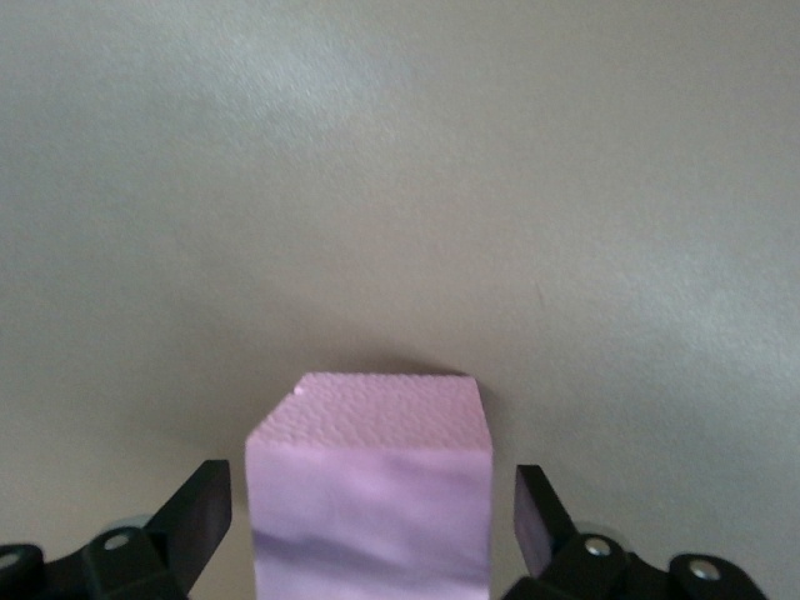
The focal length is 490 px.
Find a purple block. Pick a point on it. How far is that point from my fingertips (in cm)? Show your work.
Where the fingertips would meet: pixel (373, 488), depth: about 16.4 cm
Purple block: pixel (370, 465), depth: about 11.1 cm
Ahead = object depth - fingertip depth = 11.1 - 16.4 = -5.3 cm
Right of the fingertips: about 0.3 cm
Down from the fingertips: about -2.5 cm
Distance = sqrt(ahead^2 + right^2 + down^2) = sqrt((-5.3)^2 + 0.3^2 + (-2.5)^2) = 5.9 cm
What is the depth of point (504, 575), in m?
0.179
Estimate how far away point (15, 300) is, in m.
0.176
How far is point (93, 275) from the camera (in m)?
0.172
